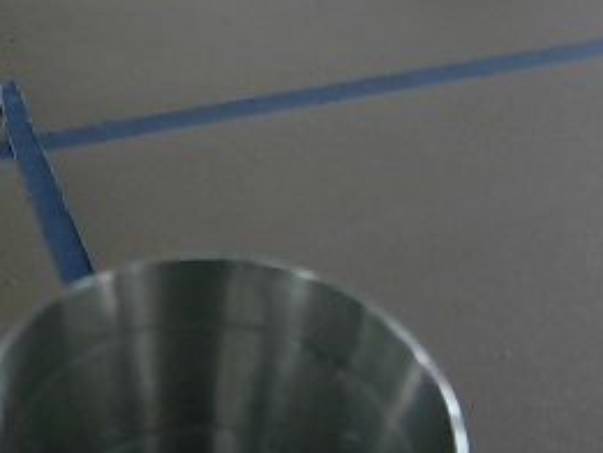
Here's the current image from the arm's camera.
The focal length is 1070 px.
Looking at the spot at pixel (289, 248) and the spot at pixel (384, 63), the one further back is the spot at pixel (384, 63).
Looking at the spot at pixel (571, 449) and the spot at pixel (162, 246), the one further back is the spot at pixel (162, 246).
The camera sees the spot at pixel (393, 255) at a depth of 31.1cm.
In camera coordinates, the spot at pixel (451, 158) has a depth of 35.1cm.
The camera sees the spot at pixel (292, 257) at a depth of 30.6cm.
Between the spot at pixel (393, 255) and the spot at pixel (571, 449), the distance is 7.5cm.
